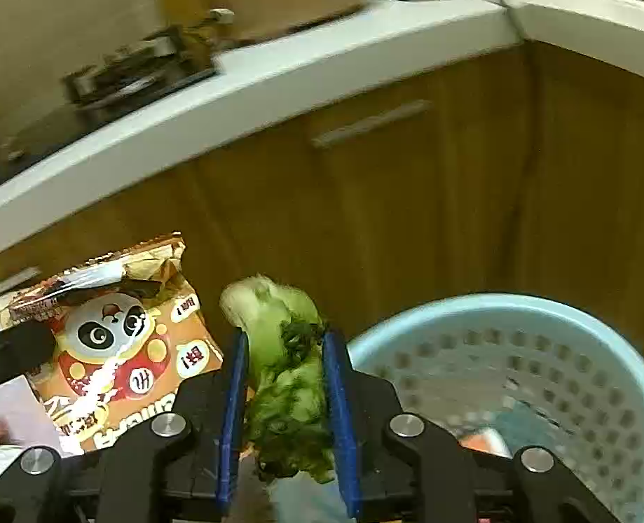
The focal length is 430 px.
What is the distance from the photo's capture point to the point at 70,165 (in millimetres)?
375

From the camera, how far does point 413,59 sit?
421 mm

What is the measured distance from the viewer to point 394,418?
0.083 m

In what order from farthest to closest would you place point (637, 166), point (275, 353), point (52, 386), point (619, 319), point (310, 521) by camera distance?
point (619, 319) → point (637, 166) → point (310, 521) → point (52, 386) → point (275, 353)

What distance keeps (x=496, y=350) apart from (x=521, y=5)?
393mm

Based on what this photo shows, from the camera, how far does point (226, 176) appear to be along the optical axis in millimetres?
450

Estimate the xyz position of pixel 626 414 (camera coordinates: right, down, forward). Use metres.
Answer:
(0.222, 0.112, 0.240)

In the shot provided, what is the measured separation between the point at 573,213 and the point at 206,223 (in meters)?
0.489

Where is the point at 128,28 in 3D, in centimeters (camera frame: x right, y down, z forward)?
(-41.2, -50.5, 76.8)

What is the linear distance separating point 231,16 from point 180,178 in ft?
0.888

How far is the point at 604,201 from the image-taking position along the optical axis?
18.02 inches

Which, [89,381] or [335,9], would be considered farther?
[335,9]

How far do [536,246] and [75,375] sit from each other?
660 millimetres

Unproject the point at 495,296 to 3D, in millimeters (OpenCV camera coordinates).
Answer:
(139, 29, 324)

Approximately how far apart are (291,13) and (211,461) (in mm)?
575

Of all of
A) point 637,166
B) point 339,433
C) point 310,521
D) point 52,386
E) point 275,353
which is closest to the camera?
point 339,433

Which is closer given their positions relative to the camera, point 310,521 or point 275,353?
point 275,353

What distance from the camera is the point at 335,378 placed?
3.89 inches

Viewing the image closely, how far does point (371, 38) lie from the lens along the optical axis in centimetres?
40.4

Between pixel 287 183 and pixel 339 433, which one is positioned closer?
pixel 339 433

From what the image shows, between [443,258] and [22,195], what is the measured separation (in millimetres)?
554

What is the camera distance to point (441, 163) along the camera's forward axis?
52.2 centimetres

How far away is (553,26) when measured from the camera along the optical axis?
0.389 meters
